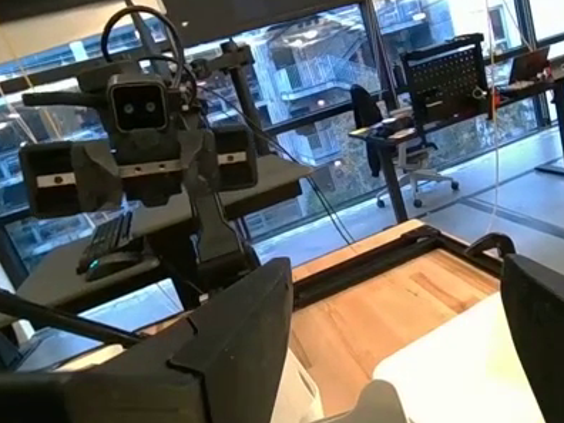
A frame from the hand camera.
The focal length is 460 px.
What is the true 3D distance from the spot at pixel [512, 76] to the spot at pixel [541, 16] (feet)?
6.0

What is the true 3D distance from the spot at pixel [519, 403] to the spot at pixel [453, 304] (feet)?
0.7

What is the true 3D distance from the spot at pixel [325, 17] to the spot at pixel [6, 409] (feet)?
12.8

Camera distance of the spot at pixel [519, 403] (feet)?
1.5

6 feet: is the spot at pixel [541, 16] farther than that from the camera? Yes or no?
yes

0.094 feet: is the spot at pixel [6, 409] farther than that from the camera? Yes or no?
yes

